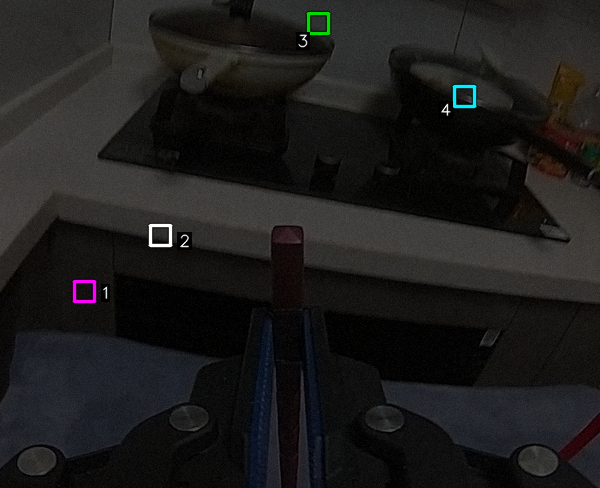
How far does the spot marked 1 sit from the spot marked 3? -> 74.4 centimeters
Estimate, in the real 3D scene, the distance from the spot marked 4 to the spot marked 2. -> 51.0 centimeters
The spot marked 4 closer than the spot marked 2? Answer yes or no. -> no
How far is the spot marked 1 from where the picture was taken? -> 68.0 centimeters
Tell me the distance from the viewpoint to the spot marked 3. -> 102.1 centimeters
